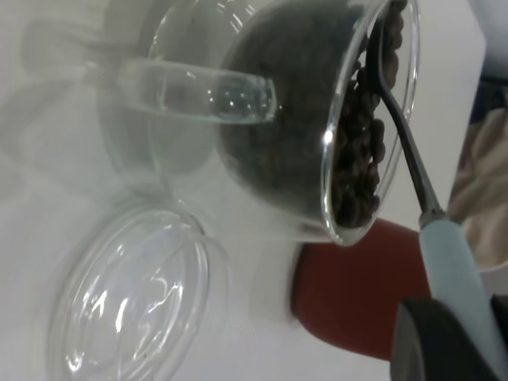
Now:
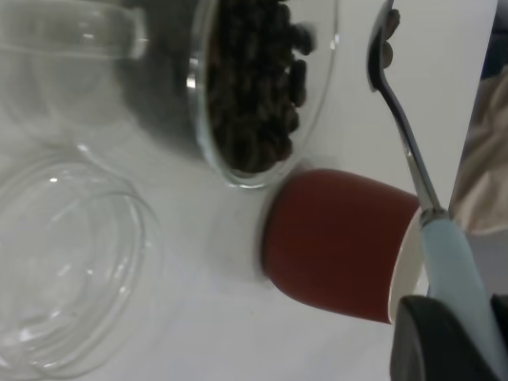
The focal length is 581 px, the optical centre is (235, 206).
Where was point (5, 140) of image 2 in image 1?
[108, 189]
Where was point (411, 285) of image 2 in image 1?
hidden
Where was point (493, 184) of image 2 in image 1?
[475, 229]
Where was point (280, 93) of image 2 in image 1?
[366, 151]
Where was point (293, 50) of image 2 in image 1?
[373, 111]
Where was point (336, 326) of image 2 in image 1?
[344, 367]
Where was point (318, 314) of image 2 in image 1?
[331, 355]
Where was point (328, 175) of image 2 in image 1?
hidden
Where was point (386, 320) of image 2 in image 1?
hidden
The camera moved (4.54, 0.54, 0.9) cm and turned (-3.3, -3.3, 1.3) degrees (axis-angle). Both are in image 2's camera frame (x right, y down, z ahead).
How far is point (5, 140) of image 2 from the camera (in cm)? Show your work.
In image 1: (108, 189)
Lens distortion: small
Without the rotation = (108, 189) rotated by (3.3, 3.3, -1.3) degrees = (142, 158)
Parallax in x = 142 - 5 = 137 px
Pixels from centre = 142 - 235 = -93 px
Depth = (focal length × move right - pixels from centre × move ahead) / parallax = (581 × 4.54 - (-93) × 0.9) / 137 = (2637.74 - (-83.7)) / 137 = 2721.44 / 137 = 19.9 cm
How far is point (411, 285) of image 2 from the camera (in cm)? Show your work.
In image 1: hidden, so can't triangulate
Depth ≈ 40.0 cm
